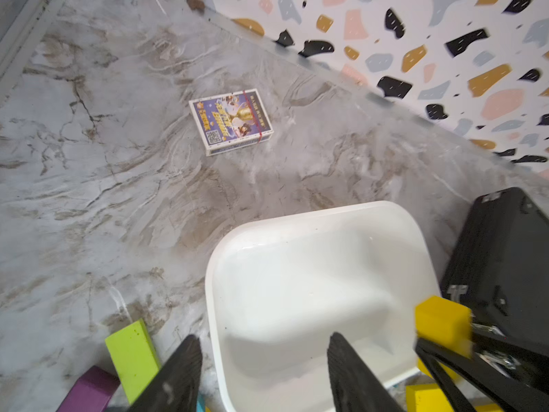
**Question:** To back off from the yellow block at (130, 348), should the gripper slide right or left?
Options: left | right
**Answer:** right

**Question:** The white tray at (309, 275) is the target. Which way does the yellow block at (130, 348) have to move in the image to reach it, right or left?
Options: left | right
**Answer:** right

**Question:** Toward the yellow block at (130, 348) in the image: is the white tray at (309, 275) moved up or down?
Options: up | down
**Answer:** down

